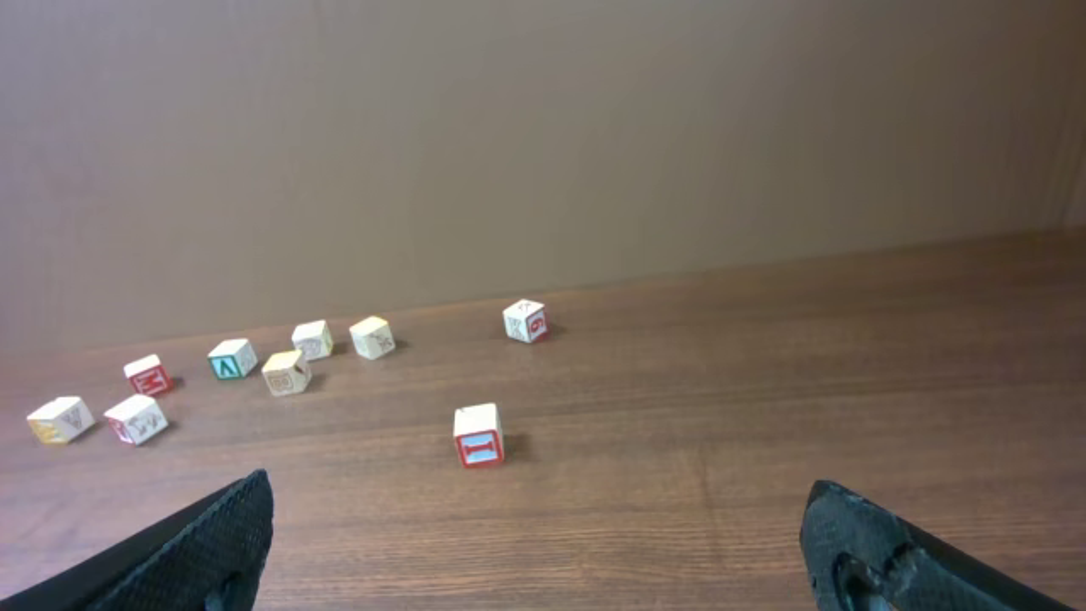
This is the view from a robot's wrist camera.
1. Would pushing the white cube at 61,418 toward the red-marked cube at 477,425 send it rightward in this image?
yes
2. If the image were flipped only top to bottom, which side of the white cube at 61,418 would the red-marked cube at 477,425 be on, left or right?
right
